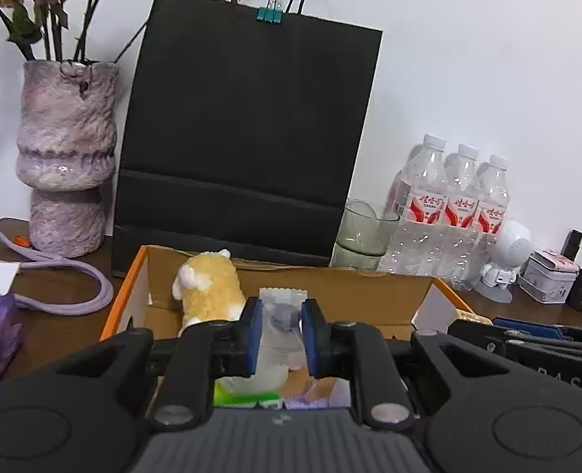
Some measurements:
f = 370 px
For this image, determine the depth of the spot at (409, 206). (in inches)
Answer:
about 19.6 in
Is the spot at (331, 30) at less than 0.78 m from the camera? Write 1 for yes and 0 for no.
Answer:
1
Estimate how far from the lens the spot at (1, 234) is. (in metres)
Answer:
about 0.380 m
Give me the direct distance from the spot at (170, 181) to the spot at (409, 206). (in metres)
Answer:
about 0.319 m
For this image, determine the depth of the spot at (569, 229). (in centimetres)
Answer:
about 62.5 cm
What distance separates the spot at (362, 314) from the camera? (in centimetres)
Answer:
about 41.8 cm
